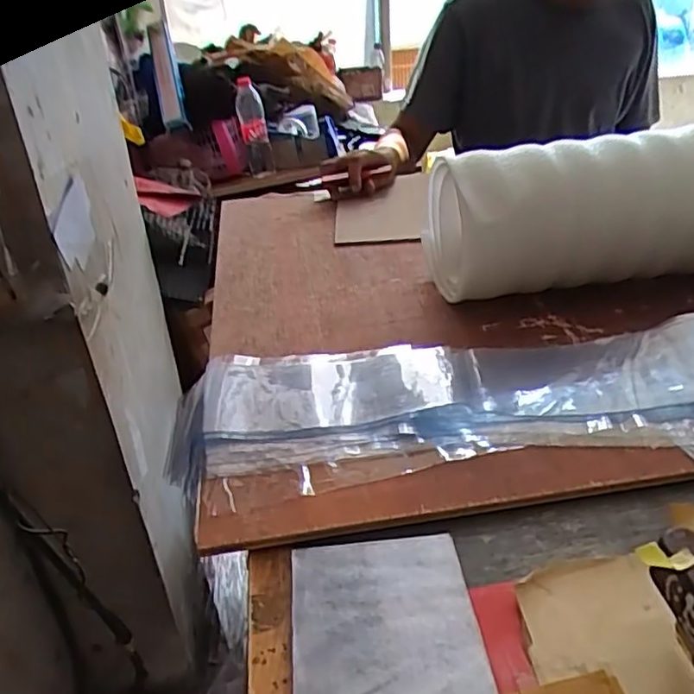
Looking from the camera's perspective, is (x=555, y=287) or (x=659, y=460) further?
(x=555, y=287)

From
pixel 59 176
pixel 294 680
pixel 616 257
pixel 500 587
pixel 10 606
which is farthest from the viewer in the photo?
pixel 10 606

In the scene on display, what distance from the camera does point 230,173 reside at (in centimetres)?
151.3

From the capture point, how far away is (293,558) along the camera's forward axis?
0.41 metres

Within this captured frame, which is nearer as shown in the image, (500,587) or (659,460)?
(500,587)

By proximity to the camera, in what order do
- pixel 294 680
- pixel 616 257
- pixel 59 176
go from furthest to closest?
pixel 59 176
pixel 616 257
pixel 294 680

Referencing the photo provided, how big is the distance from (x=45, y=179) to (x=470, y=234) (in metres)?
0.50

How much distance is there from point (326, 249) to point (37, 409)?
0.45 meters

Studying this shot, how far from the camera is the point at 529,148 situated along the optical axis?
63.2cm

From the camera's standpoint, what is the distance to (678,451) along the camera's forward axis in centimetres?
46.4

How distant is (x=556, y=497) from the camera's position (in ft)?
1.44

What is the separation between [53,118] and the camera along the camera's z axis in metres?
0.79

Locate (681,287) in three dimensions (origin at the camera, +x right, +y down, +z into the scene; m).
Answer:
(0.353, -0.063, 0.677)

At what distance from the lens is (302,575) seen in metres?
0.40

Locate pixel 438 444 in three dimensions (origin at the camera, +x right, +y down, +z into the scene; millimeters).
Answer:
(68, 74, 482)

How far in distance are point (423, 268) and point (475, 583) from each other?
0.44m

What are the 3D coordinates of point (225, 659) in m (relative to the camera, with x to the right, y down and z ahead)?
(-0.233, 0.599, 1.232)

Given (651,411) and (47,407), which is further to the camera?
(47,407)

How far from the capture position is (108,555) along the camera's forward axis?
987mm

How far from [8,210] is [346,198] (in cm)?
49.1

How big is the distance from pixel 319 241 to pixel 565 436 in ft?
1.55

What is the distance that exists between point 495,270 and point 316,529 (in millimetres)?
365

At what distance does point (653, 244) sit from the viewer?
66.6 centimetres
